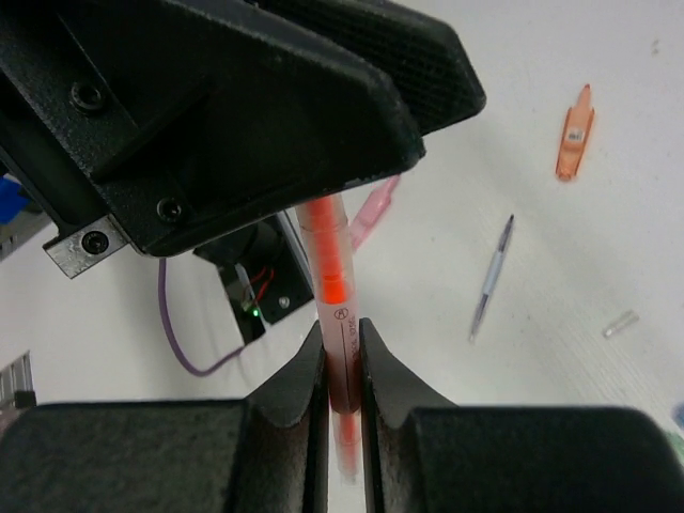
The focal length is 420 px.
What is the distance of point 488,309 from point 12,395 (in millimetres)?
719

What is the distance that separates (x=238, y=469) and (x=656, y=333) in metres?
0.46

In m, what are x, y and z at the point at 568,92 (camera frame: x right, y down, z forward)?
(0.247, -0.194, 0.472)

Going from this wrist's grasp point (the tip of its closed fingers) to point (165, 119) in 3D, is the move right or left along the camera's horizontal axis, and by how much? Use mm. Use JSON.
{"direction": "left", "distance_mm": 33}

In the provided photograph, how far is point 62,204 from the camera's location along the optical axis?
4.28 inches

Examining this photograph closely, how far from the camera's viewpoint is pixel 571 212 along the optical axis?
0.44 meters

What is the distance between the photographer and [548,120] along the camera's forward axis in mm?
472

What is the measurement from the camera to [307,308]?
0.52 m

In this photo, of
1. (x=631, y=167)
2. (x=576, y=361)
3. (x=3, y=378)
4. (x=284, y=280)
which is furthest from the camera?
(x=3, y=378)

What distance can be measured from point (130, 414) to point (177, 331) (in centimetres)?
60.2

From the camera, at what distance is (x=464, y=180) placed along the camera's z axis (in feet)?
1.61

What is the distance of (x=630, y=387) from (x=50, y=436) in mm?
456

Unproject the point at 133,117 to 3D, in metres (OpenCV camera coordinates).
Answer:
(-0.049, -0.033, 0.094)

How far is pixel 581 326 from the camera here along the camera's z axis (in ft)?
1.33

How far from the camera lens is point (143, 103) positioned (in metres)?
0.09

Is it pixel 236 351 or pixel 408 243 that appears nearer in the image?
pixel 408 243

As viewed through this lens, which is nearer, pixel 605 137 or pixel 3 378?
pixel 605 137

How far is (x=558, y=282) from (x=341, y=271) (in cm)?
39.4

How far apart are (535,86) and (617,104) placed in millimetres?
89

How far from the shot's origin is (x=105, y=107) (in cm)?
9.3

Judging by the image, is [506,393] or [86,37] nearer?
[86,37]

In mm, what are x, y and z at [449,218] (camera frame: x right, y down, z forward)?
(114, -51, 486)

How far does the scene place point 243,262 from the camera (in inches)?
20.68

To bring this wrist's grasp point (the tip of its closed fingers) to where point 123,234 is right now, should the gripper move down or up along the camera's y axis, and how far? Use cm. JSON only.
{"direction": "up", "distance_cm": 2.5}

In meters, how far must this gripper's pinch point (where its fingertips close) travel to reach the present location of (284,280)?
0.39

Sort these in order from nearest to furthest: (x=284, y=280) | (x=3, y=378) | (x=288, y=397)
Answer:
(x=288, y=397)
(x=284, y=280)
(x=3, y=378)

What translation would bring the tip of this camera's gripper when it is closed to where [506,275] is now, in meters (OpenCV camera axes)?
(0.167, -0.005, 0.297)
